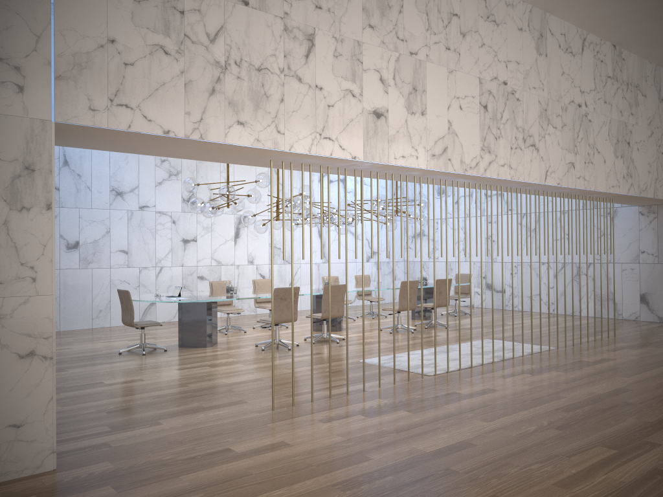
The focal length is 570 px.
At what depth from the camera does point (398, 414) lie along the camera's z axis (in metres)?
5.43

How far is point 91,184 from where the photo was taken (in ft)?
39.4

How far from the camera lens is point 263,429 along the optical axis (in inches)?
197

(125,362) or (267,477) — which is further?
(125,362)

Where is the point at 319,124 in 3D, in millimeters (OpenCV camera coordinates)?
(-118, -1222, 5657)

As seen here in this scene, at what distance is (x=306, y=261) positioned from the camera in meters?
15.5

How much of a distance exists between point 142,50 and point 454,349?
634 cm

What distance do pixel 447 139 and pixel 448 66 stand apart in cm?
88

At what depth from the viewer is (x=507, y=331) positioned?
1097 centimetres

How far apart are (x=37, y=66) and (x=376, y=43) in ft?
11.3

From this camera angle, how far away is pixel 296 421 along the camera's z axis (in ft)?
17.1

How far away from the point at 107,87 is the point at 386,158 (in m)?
2.99

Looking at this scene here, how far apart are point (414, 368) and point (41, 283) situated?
4.84 metres

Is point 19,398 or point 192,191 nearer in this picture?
point 19,398

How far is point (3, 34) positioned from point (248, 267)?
1062cm

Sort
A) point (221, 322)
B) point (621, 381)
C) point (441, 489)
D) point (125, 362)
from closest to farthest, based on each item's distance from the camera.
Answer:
point (441, 489), point (621, 381), point (125, 362), point (221, 322)

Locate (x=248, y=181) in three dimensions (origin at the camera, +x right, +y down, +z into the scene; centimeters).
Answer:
(-207, -168, 1440)

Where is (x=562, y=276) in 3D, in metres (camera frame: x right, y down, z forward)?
(5.58, 0.66, 13.84)

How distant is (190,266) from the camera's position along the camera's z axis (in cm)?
1338

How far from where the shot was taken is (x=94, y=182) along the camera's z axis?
39.5ft

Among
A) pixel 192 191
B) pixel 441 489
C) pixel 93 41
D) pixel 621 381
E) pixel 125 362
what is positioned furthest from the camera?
pixel 192 191

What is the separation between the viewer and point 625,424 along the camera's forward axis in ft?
16.6
